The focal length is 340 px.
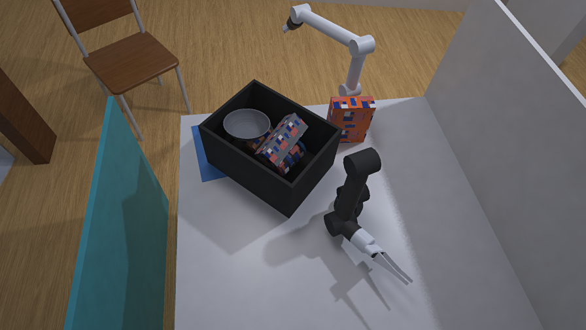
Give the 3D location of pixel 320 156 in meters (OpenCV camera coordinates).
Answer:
(0.093, -0.027, 1.140)

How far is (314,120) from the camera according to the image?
1.238 m

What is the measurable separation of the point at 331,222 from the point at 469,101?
72.8 cm

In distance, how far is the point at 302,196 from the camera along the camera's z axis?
1.219 metres

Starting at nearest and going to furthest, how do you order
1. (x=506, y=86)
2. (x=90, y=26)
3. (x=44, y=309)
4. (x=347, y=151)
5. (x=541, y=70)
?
(x=541, y=70), (x=506, y=86), (x=347, y=151), (x=44, y=309), (x=90, y=26)

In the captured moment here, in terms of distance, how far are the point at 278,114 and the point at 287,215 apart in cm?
40.2

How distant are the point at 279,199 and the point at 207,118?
0.374 m

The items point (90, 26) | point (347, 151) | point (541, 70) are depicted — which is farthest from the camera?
point (90, 26)

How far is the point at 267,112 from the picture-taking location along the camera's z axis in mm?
1394

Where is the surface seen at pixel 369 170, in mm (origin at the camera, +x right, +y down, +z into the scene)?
(230, 17, 1026)

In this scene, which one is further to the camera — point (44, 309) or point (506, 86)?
point (44, 309)

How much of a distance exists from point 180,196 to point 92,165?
4.171ft

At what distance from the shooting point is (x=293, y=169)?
135.0 cm

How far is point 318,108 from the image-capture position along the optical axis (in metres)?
1.547

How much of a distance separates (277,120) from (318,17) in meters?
0.422

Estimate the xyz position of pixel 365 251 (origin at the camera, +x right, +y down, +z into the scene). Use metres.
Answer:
(0.223, 0.263, 1.046)

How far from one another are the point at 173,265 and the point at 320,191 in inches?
40.95

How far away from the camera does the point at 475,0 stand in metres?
1.227

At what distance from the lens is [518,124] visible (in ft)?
3.580

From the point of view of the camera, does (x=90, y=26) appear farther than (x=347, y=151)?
Yes

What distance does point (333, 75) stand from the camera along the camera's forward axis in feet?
9.139

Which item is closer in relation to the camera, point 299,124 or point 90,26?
point 299,124

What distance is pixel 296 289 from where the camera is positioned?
1101mm
